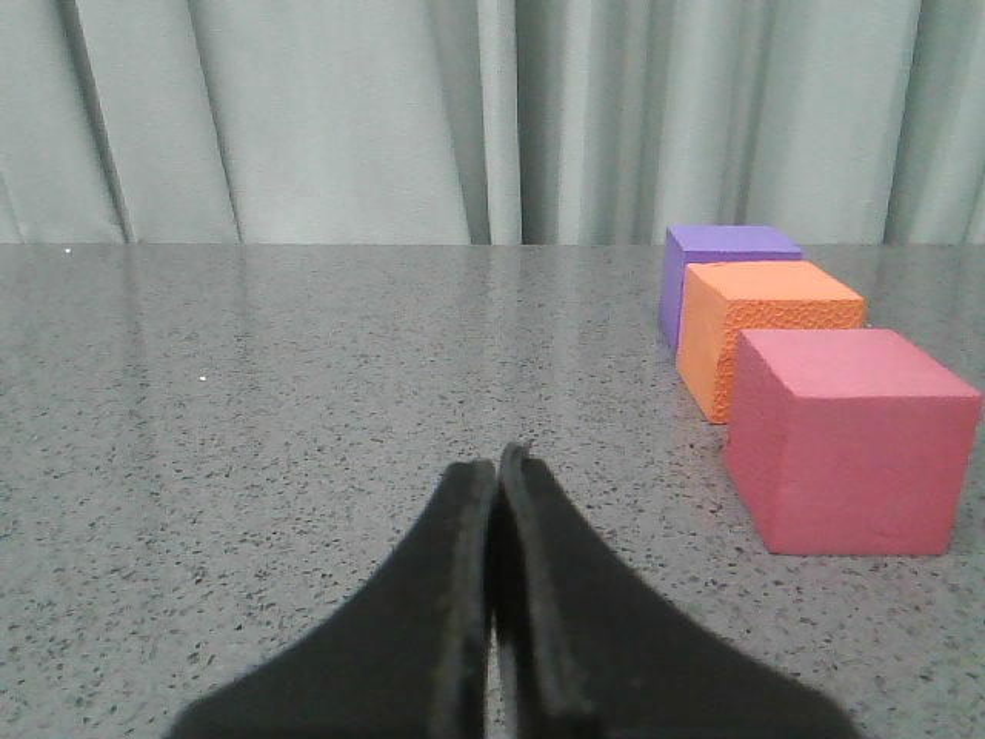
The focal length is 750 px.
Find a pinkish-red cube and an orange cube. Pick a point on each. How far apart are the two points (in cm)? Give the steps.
Pinkish-red cube: pixel (850, 445), depth: about 24.1 cm
Orange cube: pixel (730, 296), depth: about 32.8 cm
Difference in the image plane: about 5.3 cm
Depth difference = 32.8 - 24.1 = 8.7 cm
Total distance = sqrt(difference in the image plane^2 + depth difference^2) = sqrt(5.3^2 + 8.7^2) = 10.2 cm
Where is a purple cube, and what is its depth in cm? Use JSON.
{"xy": [693, 245], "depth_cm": 41.1}
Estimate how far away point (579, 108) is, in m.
0.625
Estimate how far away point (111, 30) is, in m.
0.575
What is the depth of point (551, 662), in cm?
6.6
